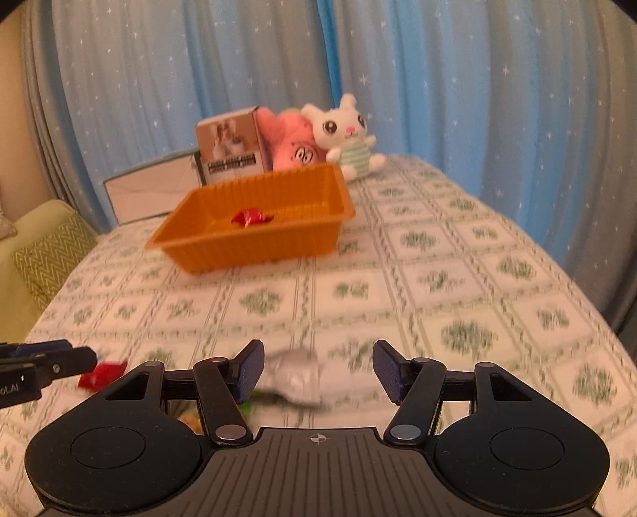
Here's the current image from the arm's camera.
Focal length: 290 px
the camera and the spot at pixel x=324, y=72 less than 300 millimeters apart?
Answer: No
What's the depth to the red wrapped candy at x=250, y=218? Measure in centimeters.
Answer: 43.8 centimeters
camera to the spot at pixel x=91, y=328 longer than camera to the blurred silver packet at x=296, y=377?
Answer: Yes
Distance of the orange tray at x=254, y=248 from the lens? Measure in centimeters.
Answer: 35.7 centimeters
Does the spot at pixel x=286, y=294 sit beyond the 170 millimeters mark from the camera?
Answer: Yes
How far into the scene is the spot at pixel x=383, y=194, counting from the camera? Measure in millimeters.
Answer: 517 millimeters
